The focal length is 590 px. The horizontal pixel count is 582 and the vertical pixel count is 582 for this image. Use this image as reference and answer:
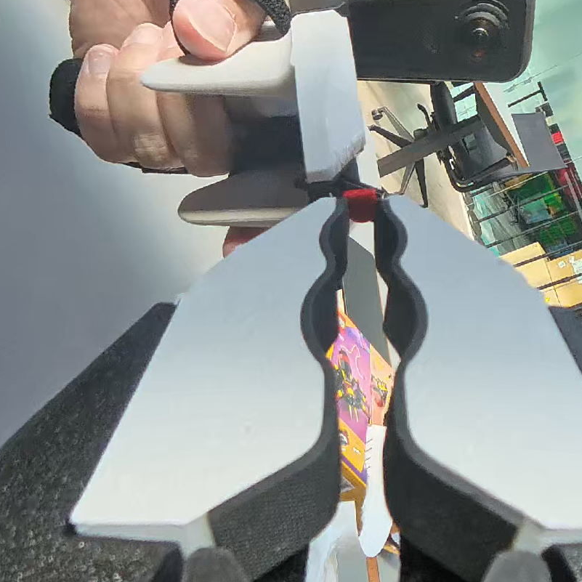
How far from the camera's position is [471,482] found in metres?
0.067

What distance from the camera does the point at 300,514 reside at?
7.3 centimetres

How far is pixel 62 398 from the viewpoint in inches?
3.27

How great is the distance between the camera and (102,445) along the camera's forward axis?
76 millimetres

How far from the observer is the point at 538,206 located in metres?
4.329
